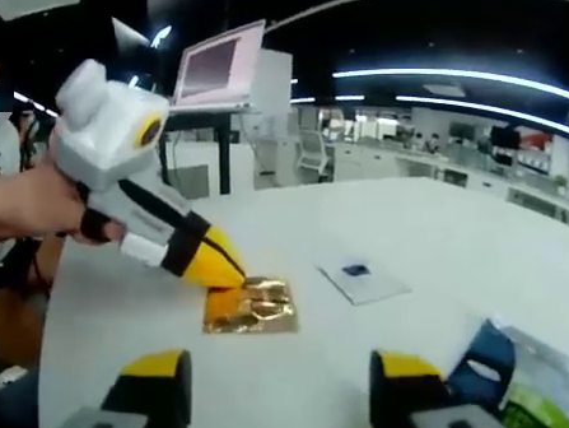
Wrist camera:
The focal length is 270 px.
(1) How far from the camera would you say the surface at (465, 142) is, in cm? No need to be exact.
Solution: Approximately 374 centimeters.
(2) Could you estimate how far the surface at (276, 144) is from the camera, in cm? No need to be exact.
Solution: 393 centimeters, roughly.
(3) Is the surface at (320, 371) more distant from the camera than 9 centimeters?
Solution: yes
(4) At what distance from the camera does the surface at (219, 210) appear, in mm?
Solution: 414 millimeters from the camera.
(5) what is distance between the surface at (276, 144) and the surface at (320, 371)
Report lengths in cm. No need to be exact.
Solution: Roughly 396 centimeters.
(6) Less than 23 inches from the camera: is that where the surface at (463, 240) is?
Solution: yes
